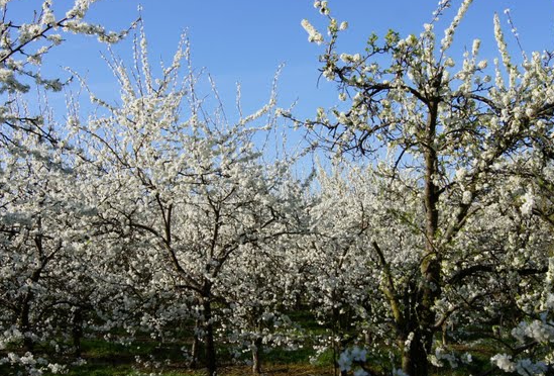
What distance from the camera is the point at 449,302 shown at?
659 centimetres

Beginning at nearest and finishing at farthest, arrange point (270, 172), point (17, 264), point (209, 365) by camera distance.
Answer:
point (17, 264) < point (209, 365) < point (270, 172)

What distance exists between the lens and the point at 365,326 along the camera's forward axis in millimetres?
7210

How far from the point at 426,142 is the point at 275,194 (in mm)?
4270

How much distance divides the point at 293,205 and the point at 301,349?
16.2 ft

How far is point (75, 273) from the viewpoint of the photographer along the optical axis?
8771 mm

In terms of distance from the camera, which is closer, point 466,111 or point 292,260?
point 466,111

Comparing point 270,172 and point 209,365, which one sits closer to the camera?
point 209,365

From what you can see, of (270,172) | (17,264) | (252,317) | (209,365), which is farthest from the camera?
(252,317)

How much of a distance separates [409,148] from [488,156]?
1.01 metres

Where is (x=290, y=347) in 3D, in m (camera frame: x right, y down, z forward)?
(0.21, 2.51, 9.51)

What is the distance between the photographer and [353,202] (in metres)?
10.8

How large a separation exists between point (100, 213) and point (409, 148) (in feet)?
12.5

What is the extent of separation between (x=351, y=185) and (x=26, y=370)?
9.56m

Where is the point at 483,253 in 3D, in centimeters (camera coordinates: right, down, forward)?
(228, 72, 665)

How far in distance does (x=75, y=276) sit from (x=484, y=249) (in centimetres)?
552

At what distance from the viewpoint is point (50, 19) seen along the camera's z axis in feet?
15.6

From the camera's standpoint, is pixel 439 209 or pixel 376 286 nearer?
pixel 439 209

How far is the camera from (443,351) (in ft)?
18.3

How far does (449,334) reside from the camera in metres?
9.46

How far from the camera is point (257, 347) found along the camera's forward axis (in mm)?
11202

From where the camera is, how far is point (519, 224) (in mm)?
6145

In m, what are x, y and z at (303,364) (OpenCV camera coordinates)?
(0.54, 3.60, 12.30)
